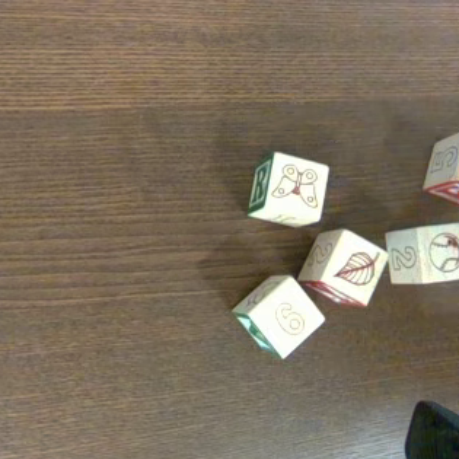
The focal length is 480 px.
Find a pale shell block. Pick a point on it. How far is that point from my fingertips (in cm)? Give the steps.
Where the fingertips would meet: pixel (174, 431), depth ≈ 9.5 cm
Pale shell block: pixel (344, 264), depth ≈ 24.2 cm
Forward = object depth - fingertip depth = 24.2 - 9.5 = 14.7 cm
Right of the fingertips ≈ 8.5 cm
Down from the fingertips ≈ -3.3 cm
Straight-line distance = √(forward² + right² + down²) = √(14.7² + 8.5² + (-3.3)²) = 17.3 cm
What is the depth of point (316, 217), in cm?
24.3
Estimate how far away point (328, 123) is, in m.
0.279
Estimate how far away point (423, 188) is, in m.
0.285
